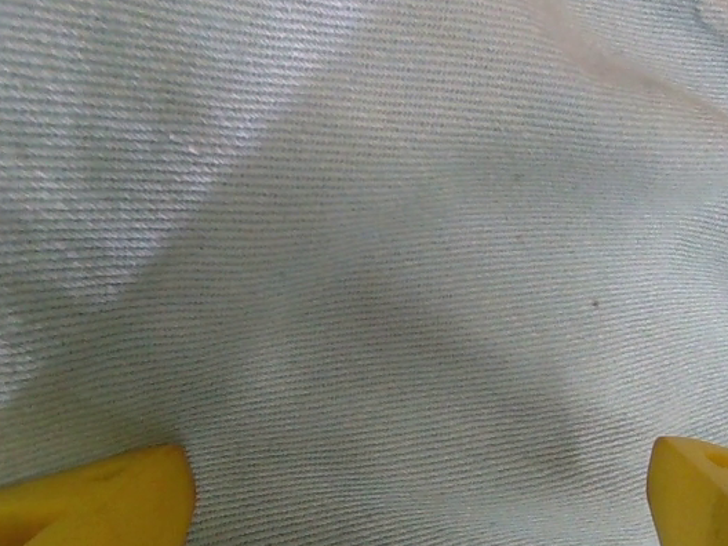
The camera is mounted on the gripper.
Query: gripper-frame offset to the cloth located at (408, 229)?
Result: left 0.1 centimetres, then up 3.0 centimetres, then forward 3.8 centimetres
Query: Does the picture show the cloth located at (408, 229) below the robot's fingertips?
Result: no
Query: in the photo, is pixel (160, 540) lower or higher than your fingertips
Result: lower
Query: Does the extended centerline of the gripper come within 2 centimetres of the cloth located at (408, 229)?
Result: no
